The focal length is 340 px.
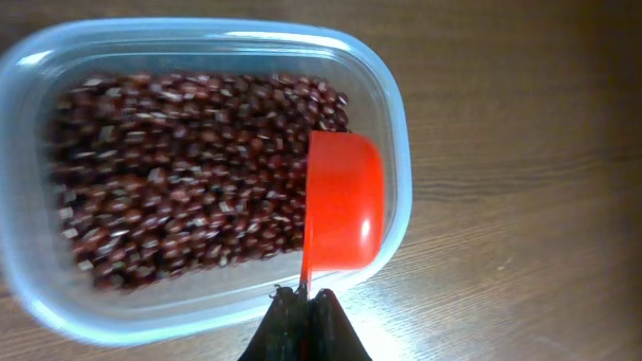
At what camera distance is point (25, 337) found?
0.540 ft

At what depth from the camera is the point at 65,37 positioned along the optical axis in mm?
110

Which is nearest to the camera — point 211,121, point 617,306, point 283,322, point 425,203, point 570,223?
point 283,322

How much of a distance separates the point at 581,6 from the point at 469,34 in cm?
16.2

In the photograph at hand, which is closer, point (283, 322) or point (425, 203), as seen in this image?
point (283, 322)

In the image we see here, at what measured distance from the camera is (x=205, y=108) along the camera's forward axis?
6.03 inches

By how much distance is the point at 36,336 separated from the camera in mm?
167

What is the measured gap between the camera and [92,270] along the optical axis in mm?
129

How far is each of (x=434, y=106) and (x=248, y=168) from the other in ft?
0.574

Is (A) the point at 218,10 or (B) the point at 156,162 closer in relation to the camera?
(B) the point at 156,162

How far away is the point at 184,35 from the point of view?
0.125 meters

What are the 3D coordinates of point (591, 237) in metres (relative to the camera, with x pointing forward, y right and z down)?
(0.360, 0.280, 0.059)

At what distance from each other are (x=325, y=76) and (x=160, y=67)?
0.252 ft

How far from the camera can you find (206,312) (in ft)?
0.461

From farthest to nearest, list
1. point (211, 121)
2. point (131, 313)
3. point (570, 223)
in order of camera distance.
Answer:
point (570, 223) → point (211, 121) → point (131, 313)

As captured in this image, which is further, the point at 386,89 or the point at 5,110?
the point at 386,89

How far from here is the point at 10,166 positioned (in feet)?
0.350

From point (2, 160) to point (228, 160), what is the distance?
0.078 meters

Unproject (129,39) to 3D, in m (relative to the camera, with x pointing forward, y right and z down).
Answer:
(0.118, -0.067, -0.049)

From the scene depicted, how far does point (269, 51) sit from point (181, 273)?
0.104m

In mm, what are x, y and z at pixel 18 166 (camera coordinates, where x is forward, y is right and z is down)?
(109, -99, -5)

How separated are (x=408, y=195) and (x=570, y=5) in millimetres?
325

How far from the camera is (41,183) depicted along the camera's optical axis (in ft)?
0.387
